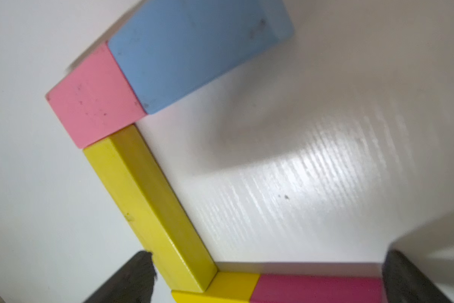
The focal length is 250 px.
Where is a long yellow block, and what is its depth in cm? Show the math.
Pixel: (120, 157)
Opposite edges: (108, 136), (199, 292)
Size in pixels = √((199 − 108)² + (292 − 136)²) = 181 px
Actual size ≈ 8.8 cm
Distance = focal length × actual size / size in pixels = 250 × 8.8 / 181 = 12.2 cm
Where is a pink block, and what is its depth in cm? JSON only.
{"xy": [94, 103], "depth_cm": 10.6}
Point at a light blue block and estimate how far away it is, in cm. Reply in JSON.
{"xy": [213, 18], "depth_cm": 7.2}
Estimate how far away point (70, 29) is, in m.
0.116
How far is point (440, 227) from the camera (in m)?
0.083
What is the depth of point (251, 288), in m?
0.125
